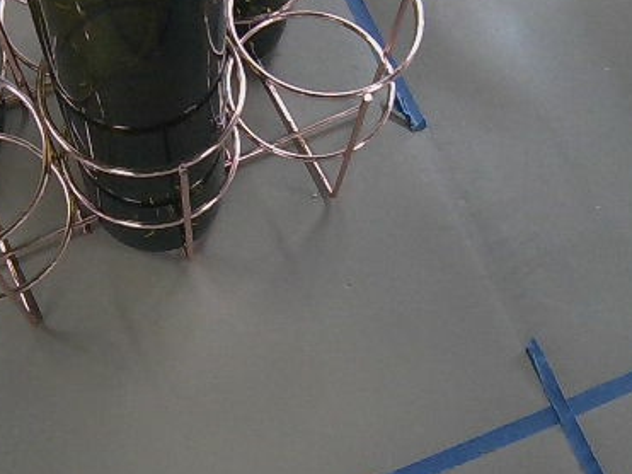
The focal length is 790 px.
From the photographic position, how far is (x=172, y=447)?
38.9 cm

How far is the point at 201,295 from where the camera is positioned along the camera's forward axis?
0.420 m

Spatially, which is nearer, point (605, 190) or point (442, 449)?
point (442, 449)

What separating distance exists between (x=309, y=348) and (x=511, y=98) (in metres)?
0.200

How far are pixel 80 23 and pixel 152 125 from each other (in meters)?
0.058

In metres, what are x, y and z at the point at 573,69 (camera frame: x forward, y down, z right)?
(0.504, -0.102, 0.156)

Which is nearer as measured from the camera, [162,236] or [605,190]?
[162,236]

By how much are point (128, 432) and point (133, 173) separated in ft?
0.449

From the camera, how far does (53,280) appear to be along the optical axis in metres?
0.411

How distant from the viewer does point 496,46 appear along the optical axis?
503mm

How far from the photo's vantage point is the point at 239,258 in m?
0.430

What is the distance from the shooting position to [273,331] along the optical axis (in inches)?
16.46

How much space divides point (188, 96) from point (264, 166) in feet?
0.466

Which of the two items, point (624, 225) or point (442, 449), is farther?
point (624, 225)

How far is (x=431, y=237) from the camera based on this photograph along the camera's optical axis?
1.479 feet

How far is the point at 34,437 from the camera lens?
381 millimetres

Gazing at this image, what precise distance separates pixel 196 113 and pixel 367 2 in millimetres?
216

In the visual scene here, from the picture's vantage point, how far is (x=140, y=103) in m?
0.306

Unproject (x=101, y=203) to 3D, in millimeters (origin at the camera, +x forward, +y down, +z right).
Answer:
(378, -16, -104)

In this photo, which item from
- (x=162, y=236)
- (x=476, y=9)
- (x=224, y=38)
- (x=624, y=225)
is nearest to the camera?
(x=224, y=38)

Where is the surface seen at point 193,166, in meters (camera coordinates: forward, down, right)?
(0.354, -0.032, -0.055)

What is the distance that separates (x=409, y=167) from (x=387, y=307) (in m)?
0.086

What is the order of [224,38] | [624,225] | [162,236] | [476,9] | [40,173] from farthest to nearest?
[476,9], [624,225], [40,173], [162,236], [224,38]
